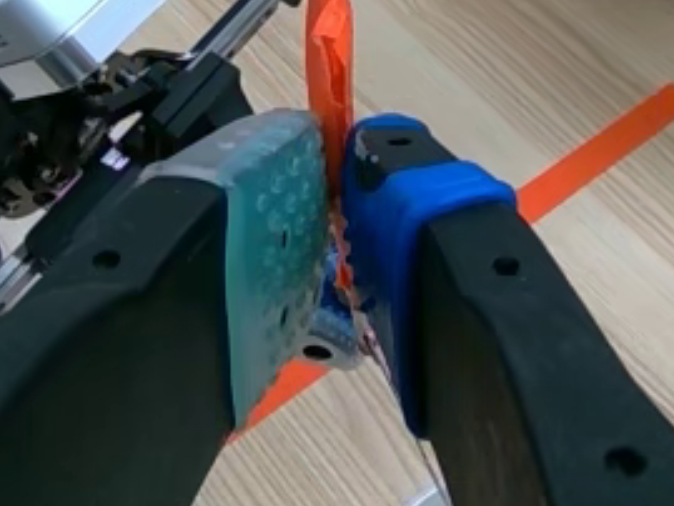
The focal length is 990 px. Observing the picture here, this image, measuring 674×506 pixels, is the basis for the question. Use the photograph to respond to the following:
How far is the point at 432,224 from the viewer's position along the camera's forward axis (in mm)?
99

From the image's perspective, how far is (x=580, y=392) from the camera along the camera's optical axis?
0.07 meters

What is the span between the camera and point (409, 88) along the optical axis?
1.789ft

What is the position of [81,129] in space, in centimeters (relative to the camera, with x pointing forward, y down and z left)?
(26.6, -3.3, 6.8)

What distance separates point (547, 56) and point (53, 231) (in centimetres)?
36.0

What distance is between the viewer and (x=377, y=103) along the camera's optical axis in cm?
54.2

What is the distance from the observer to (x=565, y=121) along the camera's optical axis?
1.716 feet

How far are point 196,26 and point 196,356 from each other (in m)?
0.51

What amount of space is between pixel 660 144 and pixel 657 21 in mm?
91

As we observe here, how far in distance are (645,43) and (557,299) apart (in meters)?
0.50

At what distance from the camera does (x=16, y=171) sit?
267 mm

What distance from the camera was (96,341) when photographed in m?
0.08

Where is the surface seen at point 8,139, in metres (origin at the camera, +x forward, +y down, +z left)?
(0.261, -0.030, 0.085)

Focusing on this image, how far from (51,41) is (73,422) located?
146mm

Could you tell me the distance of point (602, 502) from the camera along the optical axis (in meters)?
0.07

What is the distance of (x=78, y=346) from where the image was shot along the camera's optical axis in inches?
3.14

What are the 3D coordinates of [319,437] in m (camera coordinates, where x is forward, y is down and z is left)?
(0.447, 0.080, 0.007)
